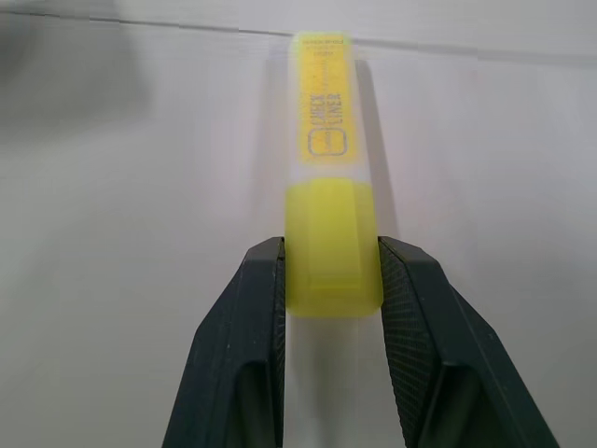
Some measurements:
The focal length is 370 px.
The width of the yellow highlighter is 2.2 cm.
